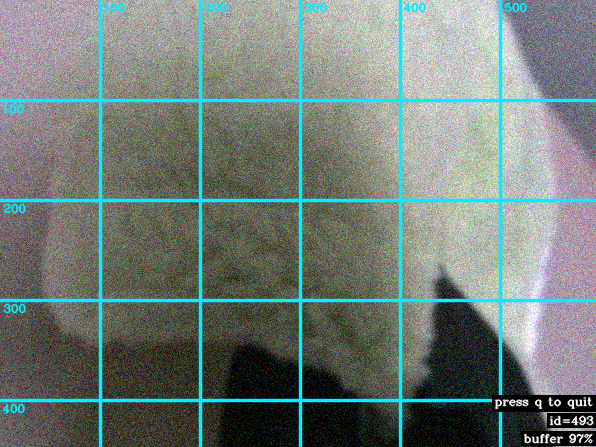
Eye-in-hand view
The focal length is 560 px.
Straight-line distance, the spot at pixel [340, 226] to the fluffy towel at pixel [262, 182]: 1 cm.
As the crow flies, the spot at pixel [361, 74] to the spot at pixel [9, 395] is 10 cm.
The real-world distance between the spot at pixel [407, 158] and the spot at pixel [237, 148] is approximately 2 cm.
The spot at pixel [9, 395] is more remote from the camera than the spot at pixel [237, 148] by 5 cm.
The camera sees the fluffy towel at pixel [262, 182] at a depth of 6 cm.
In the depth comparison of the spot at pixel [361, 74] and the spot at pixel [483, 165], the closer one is the spot at pixel [361, 74].
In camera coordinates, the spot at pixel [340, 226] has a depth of 6 cm.
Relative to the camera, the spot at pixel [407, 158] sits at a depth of 6 cm.
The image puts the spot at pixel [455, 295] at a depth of 7 cm.
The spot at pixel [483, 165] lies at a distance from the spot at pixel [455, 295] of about 5 cm.
